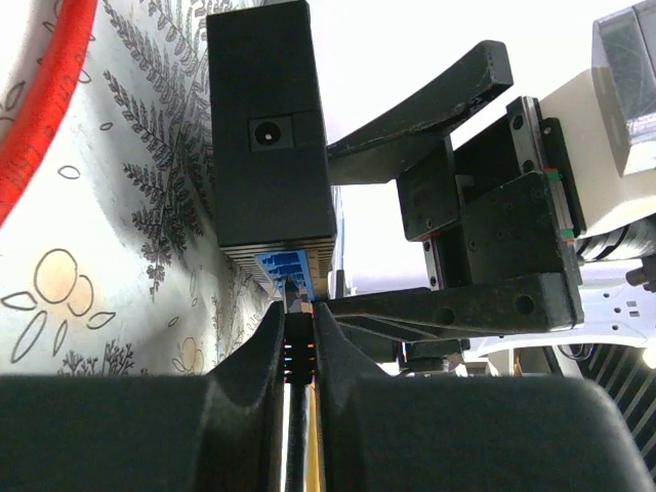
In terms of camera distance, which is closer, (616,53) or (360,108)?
(616,53)

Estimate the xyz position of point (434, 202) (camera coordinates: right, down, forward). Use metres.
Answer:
(0.054, -0.022, 0.230)

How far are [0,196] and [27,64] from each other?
0.029 m

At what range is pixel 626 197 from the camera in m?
0.146

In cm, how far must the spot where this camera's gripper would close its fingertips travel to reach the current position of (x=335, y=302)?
5.6

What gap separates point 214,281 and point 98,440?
12.8cm

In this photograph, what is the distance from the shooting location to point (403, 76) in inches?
25.71

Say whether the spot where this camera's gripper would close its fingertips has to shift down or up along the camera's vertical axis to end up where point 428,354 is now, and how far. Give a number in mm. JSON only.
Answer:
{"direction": "down", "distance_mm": 102}

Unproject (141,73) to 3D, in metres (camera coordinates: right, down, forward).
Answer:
(-0.049, -0.046, 0.114)

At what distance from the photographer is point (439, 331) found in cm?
20.8

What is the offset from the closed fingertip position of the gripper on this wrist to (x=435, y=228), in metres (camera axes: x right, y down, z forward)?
(0.064, -0.030, 0.082)

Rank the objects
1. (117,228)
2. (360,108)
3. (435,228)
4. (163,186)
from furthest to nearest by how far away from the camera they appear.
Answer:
1. (360,108)
2. (435,228)
3. (163,186)
4. (117,228)

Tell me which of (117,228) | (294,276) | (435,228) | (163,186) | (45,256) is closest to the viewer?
(45,256)

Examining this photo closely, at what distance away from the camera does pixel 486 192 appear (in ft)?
0.702

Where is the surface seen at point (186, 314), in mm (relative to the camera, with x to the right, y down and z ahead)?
(-43, 21, 131)

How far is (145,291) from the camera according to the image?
10.7cm

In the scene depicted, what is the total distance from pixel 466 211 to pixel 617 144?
0.077 metres

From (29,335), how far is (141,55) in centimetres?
7.9

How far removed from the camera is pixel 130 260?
0.335ft

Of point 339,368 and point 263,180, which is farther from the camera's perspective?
point 263,180

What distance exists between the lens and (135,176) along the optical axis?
0.107 m

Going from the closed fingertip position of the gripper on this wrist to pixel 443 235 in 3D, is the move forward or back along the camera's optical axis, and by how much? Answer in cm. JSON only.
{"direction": "forward", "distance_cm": 9.1}

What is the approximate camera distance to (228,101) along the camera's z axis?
0.116m

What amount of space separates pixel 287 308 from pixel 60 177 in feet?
0.278

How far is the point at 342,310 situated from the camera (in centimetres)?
20.2

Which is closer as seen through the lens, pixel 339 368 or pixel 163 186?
pixel 339 368

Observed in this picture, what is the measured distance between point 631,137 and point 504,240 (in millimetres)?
69
